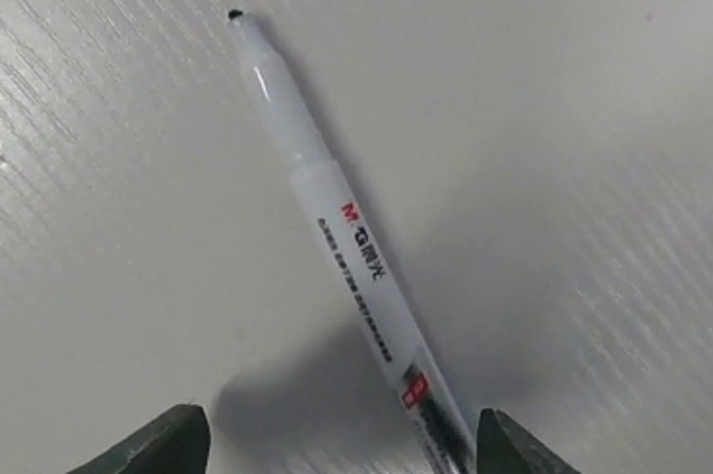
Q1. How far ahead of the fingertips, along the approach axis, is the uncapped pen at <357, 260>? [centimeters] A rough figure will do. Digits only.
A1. 2

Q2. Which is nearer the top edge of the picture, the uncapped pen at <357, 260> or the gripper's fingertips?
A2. The uncapped pen at <357, 260>

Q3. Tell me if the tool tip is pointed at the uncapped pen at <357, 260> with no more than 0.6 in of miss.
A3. No

